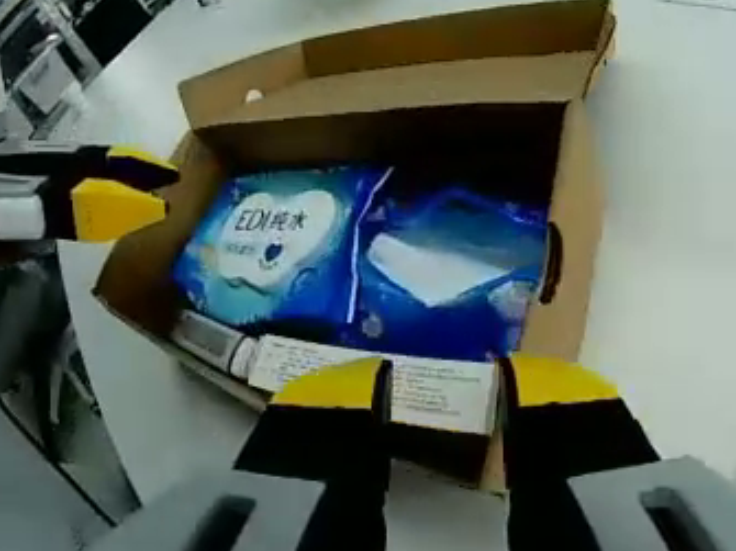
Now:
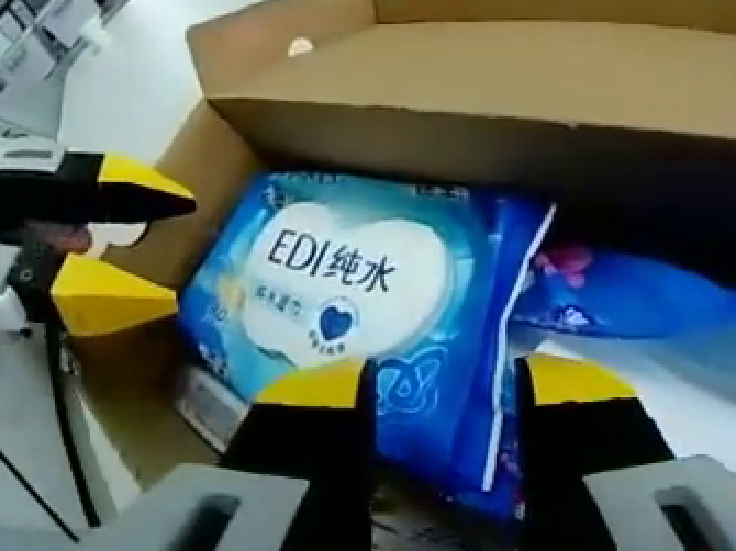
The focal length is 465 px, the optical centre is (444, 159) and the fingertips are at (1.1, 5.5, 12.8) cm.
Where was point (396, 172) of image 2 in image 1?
[310, 163]
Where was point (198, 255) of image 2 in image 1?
[187, 236]
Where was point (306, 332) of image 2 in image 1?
[256, 261]
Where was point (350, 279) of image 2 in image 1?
[282, 227]
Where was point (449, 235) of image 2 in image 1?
[339, 194]
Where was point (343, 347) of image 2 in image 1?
[277, 263]
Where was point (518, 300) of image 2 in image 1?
[365, 216]
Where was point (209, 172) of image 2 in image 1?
[195, 179]
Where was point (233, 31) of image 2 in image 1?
[208, 85]
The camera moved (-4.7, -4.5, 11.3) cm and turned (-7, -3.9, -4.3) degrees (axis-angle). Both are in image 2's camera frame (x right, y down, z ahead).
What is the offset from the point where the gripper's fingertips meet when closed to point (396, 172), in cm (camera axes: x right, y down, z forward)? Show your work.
In image 1: (310, 163)
Lens distortion: small
Without the rotation = (310, 163) rotated by (7, 3.9, 4.3) degrees = (345, 98)
Parallax in y = 98 − 172 = -74 px
Pixels from centre = 98 − 159 = -61 px
Depth = (focal length × move down − pixels from centre × move ahead) / parallax = (465 × (-4.5) − (-61) × 11.3) / (-74) = (-2092.5 − (-689.3)) / (-74) = -1403.2 / (-74) = 19.0 cm
Right of the camera = (x − centre x) × depth / focal length = (396 − 444) × 19.0 / 465 = -2.0 cm
Down from the camera = (y − centre y) × depth / focal length = (172 − 159) × 19.0 / 465 = 0.5 cm
Offset = (right, down, depth) − fingertips = (-2.0, 0.5, 19.0) − (1.1, 5.5, 12.8) = (-3.1, -5.0, 6.2) cm
Would closing now pinch that exact spot? no
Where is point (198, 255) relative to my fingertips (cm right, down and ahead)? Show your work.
In image 1: (187, 236)
Lens distortion: large, but it mostly cancels out here
Without the rotation = (187, 236) rotated by (7, 3.9, 4.3) degrees = (226, 160)
Parallax in y = 160 − 255 = -95 px
Pixels from centre = 160 − 159 = 1 px
Depth = (focal length × move down − pixels from centre × move ahead) / parallax = (465 × (-4.5) − 1 × 11.3) / (-95) = (-2092.5 − 11.3) / (-95) = -2103.8 / (-95) = 22.1 cm
Right of the camera ≈ -13.2 cm
Down from the camera ≈ 5.2 cm
Offset = (right, down, depth) − fingertips = (-13.2, 5.2, 22.1) − (1.1, 5.5, 12.8) = (-14.3, -0.3, 9.3) cm
Would closing now pinch that exact spot? no
